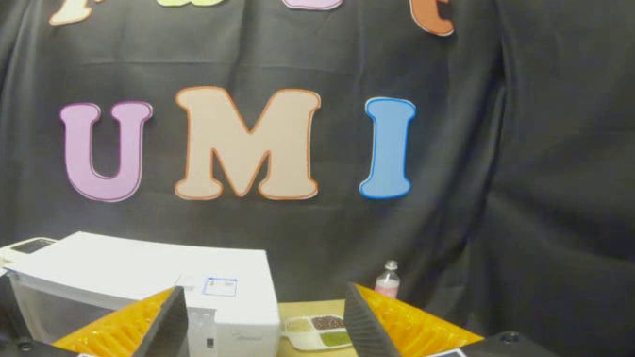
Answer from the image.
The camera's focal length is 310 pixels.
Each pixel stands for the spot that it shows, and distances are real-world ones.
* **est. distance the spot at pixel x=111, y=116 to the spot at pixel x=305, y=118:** 52.8 cm.
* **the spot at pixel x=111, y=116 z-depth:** 65.6 cm.
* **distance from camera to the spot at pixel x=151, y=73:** 67.4 cm.
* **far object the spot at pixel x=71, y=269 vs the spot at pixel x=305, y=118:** The spot at pixel x=305, y=118.
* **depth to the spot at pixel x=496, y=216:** 88.9 cm.
